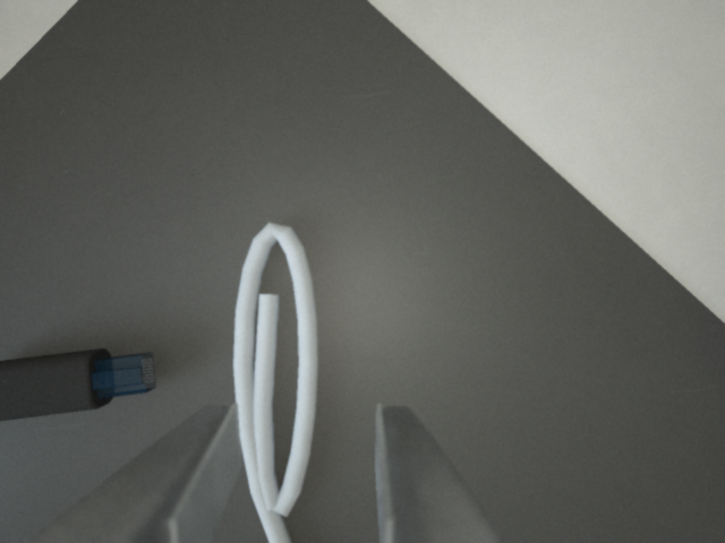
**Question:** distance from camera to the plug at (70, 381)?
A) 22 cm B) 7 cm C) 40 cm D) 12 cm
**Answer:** D

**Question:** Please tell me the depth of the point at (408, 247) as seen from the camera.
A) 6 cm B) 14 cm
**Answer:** B

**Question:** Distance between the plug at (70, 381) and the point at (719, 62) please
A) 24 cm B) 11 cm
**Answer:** A

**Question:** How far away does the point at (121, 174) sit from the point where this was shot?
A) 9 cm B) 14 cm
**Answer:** B

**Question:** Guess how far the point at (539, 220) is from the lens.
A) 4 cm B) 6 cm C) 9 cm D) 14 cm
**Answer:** D

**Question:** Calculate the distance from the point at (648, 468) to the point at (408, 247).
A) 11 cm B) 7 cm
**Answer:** A

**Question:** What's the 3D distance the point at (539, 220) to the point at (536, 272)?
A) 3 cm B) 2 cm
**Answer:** B

